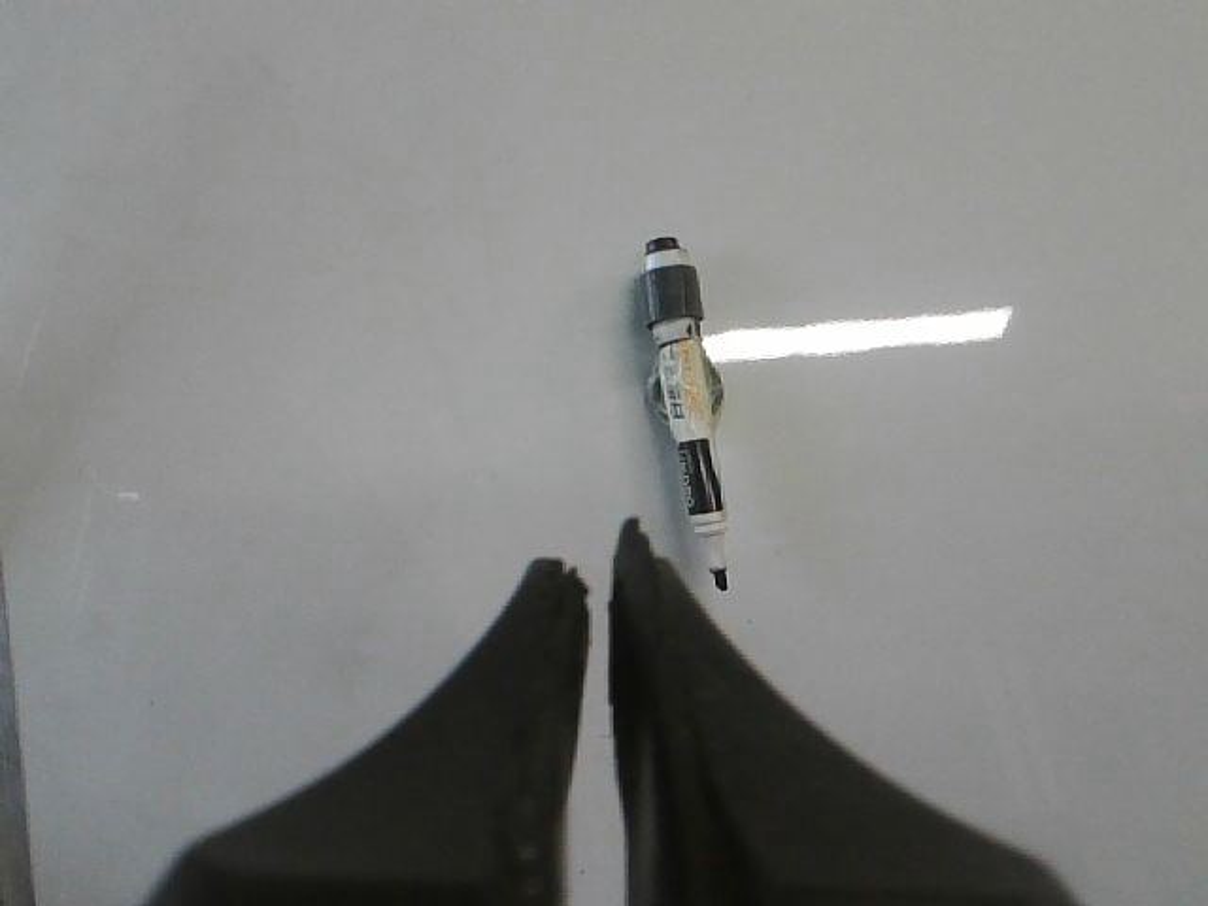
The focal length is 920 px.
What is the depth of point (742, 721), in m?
0.077
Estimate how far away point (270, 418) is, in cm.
38.8
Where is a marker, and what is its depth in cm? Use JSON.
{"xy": [669, 274], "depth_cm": 35.1}
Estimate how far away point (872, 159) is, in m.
0.379
